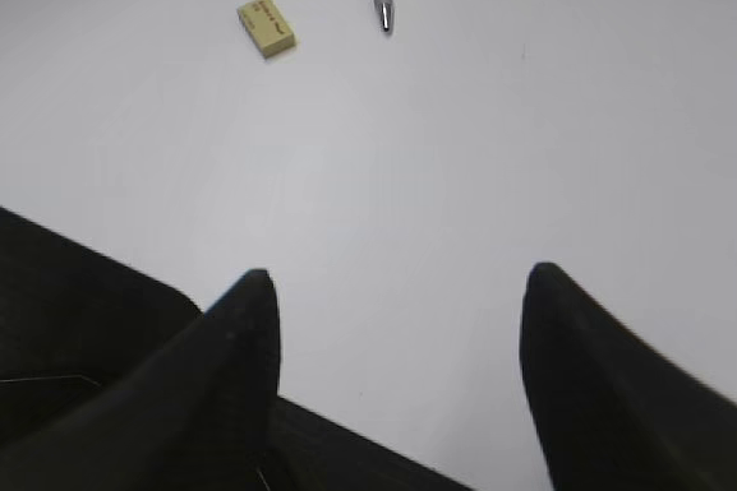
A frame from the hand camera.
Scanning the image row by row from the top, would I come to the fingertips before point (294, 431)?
yes

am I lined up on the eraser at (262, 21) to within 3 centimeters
no

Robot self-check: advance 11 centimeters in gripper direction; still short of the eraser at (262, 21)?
yes

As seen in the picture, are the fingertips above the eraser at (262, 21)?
no

